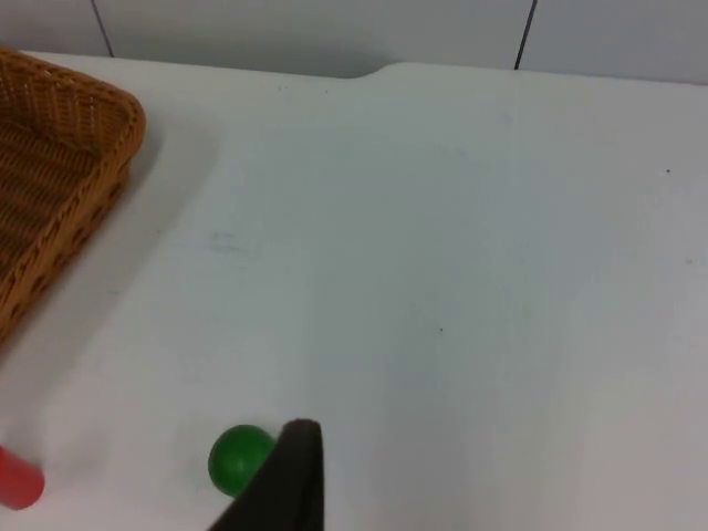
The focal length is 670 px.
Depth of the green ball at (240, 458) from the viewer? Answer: About 16.4 inches.
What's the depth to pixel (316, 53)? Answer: About 26.5 inches.
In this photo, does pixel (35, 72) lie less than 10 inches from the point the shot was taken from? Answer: No.
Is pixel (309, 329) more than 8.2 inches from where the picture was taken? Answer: Yes.
